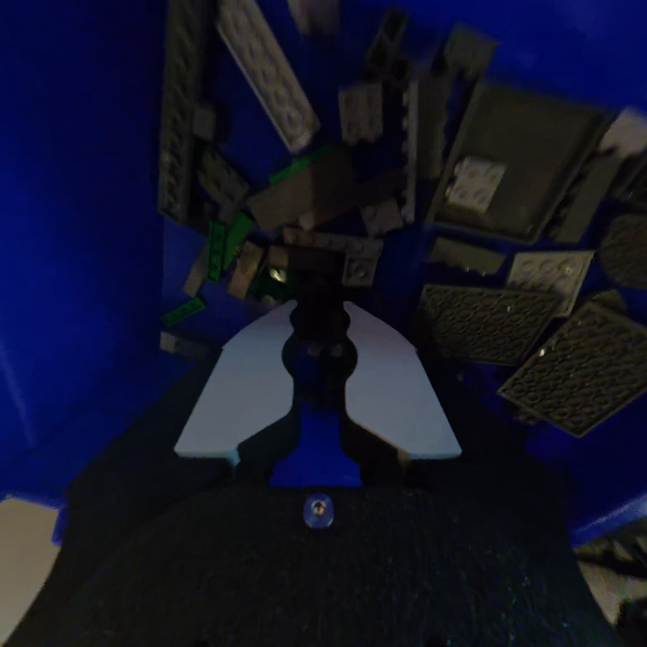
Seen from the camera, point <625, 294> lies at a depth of 13.2 cm.
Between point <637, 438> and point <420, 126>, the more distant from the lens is point <637, 438>.
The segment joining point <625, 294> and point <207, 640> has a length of 19.6 cm.
